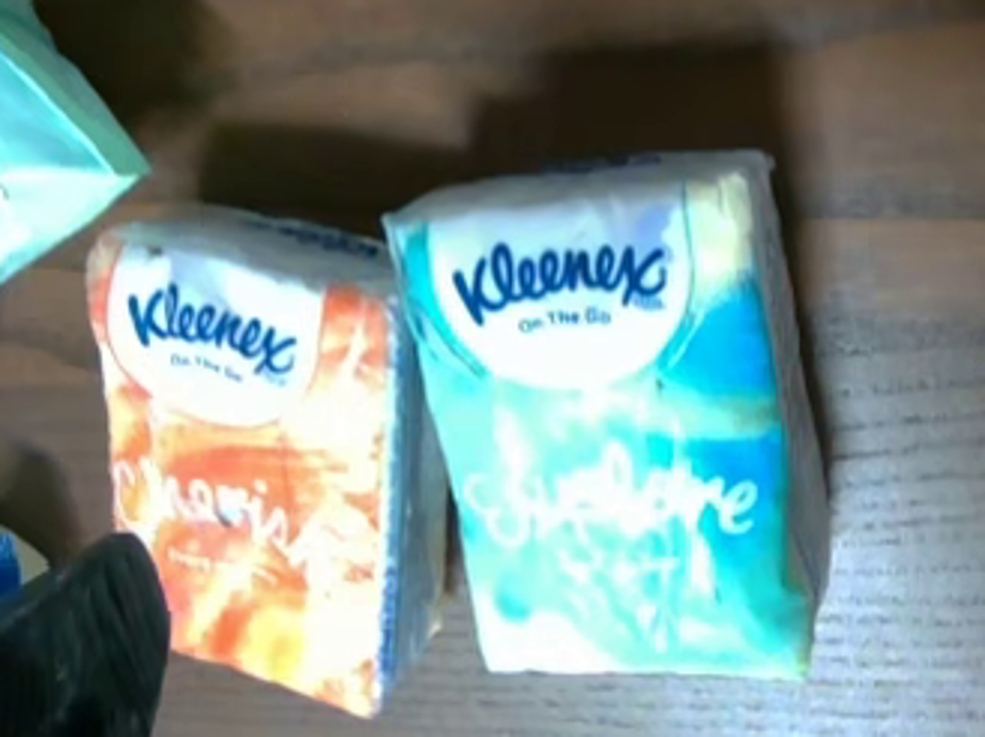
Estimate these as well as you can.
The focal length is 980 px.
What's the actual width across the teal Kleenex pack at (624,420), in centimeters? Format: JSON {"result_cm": 5.1}
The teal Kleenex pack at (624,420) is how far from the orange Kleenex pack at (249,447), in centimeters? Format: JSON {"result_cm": 5.9}
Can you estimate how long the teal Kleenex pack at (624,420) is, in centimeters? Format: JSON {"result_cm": 7.2}
